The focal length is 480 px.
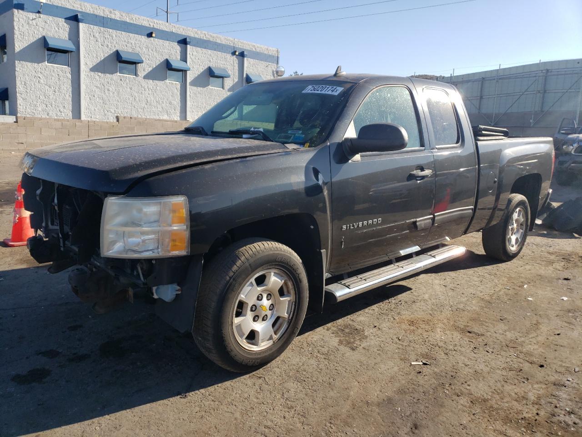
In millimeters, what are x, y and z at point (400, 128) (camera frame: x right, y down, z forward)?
(779, -637, 3438)

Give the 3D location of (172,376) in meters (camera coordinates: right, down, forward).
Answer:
(-0.78, 1.04, 3.18)

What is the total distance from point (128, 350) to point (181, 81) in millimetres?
22201

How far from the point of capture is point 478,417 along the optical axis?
283cm

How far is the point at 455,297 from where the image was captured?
4812mm

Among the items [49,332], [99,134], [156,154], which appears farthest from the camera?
[99,134]

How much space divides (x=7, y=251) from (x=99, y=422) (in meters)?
3.88

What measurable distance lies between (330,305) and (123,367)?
1949mm

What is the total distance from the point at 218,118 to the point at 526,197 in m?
4.21

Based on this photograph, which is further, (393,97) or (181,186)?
(393,97)

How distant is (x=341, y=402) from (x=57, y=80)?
20.2 metres

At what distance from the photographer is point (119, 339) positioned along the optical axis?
3646mm

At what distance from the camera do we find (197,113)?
971 inches

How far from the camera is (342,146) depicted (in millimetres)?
3580

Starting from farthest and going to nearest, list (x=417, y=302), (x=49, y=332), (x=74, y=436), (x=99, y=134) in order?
(x=99, y=134) → (x=417, y=302) → (x=49, y=332) → (x=74, y=436)

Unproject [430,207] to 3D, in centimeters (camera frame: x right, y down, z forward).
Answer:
(125, -10, 436)

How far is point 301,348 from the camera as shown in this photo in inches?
142

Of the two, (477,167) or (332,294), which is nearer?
(332,294)

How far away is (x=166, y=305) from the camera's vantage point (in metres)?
2.99

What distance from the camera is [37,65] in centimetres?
1883

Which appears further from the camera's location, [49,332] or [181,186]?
[49,332]

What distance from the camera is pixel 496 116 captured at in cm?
2673

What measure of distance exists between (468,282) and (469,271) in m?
0.47
